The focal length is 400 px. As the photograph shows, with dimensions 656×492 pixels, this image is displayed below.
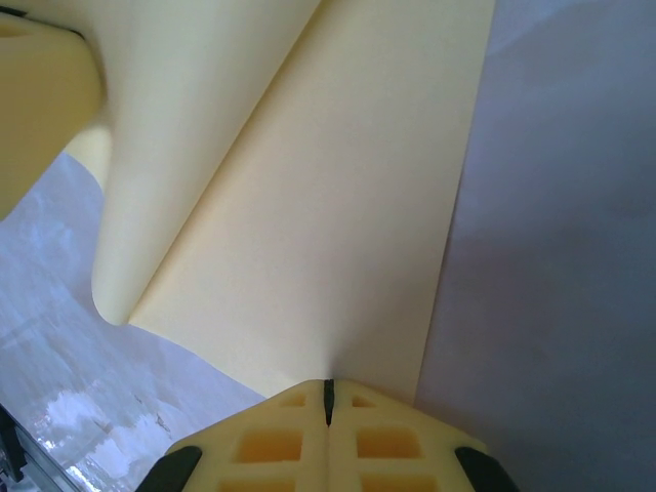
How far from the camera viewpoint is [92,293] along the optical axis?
0.142m

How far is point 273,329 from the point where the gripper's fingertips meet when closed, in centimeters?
2.2

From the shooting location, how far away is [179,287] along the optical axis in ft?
0.383

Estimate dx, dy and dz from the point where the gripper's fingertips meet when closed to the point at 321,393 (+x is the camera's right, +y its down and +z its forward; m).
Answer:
(-0.002, -0.006, -0.010)

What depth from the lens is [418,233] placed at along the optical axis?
0.070 meters

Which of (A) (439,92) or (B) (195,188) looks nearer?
(A) (439,92)

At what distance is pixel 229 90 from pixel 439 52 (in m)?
0.039

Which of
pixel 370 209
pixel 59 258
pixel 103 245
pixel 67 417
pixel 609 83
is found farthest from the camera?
pixel 67 417

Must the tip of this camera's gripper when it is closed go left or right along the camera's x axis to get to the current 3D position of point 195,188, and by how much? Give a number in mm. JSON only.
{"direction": "left", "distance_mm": 32}

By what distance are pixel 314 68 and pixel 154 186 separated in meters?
0.050

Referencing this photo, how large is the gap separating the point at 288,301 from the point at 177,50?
5.6 centimetres

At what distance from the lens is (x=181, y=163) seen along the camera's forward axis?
89 mm

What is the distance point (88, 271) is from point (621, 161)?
0.163 metres

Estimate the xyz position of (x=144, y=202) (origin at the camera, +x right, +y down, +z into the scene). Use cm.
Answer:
(-4.7, -1.2, 10.1)

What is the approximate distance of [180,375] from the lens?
0.135 meters

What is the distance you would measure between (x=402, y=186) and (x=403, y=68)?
19 millimetres

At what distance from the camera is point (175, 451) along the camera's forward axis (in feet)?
0.206

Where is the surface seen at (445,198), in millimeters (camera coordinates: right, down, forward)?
(19, -8, 65)

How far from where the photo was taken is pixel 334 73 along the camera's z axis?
6.9 centimetres

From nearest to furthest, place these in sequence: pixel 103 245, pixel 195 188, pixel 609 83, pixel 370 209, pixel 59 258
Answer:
pixel 609 83 → pixel 370 209 → pixel 195 188 → pixel 103 245 → pixel 59 258

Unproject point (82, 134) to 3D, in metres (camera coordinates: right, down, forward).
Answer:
(-0.063, -0.030, 0.103)

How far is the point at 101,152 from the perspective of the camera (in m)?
0.104

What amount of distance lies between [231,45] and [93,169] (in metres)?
0.067

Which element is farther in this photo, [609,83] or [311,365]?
[311,365]

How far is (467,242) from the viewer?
66mm

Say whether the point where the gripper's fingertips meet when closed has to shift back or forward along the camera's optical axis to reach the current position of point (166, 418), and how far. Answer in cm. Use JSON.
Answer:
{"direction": "forward", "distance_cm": 5.9}

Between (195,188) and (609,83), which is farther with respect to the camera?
(195,188)
